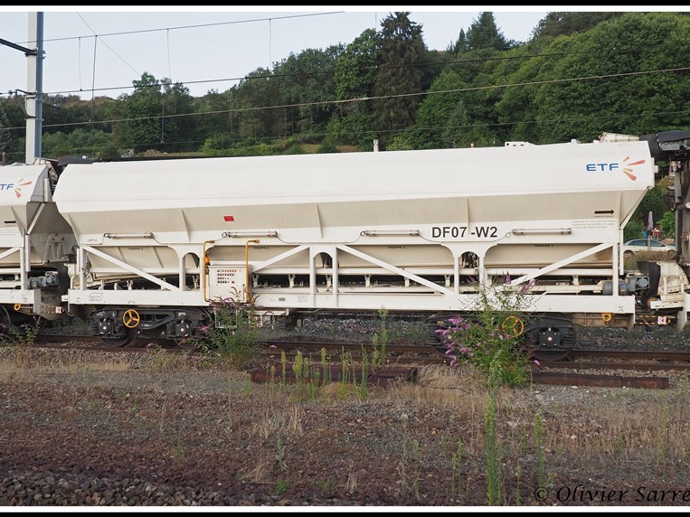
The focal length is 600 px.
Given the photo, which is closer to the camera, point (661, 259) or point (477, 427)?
point (477, 427)

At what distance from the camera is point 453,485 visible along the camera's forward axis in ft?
15.5

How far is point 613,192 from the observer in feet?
28.9

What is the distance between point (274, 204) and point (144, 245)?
2782 millimetres

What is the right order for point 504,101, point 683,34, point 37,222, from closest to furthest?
point 37,222 → point 683,34 → point 504,101

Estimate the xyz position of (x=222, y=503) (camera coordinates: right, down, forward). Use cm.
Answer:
(-95, 189, 460)

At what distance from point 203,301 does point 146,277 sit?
4.30ft

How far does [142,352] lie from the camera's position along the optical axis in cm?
1092

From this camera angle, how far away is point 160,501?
15.2 feet

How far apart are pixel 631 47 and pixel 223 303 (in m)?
37.9

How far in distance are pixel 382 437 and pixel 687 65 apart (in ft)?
133

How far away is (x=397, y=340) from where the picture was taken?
11648mm

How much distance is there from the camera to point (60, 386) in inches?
330

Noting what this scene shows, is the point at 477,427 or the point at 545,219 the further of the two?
the point at 545,219

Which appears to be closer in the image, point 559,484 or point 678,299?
point 559,484

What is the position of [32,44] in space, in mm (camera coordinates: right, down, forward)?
(-9006, -6156, 17210)

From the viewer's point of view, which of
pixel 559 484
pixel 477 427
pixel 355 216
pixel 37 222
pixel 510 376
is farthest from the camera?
pixel 37 222

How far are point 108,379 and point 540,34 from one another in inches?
2739

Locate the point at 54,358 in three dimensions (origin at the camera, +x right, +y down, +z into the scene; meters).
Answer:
(-5.08, 1.75, 10.47)

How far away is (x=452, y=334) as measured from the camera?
8.41m

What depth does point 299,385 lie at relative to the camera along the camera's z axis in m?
7.69

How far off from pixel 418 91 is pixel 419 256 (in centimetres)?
4523

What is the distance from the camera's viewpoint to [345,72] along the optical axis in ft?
177
